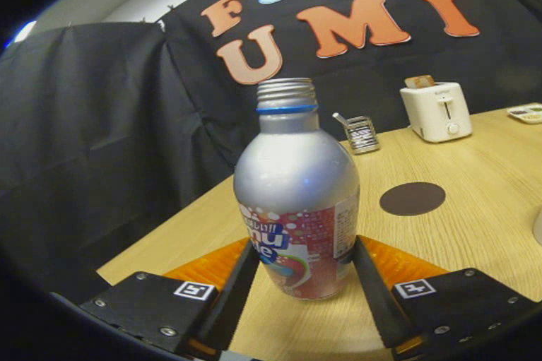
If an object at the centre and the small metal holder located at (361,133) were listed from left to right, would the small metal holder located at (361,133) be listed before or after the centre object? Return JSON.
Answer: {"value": "after"}
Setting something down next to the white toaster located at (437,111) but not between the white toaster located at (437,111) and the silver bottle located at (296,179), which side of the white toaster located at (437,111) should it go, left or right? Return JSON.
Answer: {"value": "right"}
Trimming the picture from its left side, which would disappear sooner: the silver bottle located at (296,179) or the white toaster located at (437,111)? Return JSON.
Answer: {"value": "the silver bottle"}
